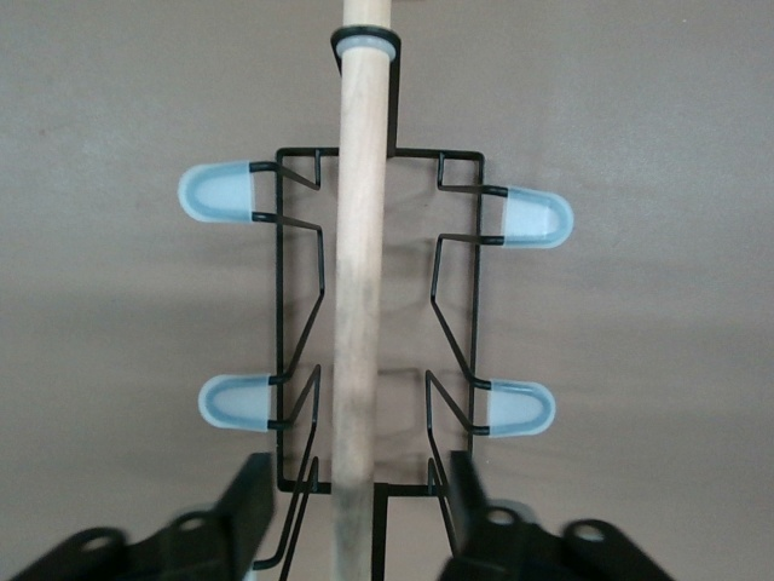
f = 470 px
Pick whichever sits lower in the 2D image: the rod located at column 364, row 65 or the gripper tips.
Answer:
The gripper tips
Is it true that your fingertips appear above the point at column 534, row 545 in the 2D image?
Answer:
Yes
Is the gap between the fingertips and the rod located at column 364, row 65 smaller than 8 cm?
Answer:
No
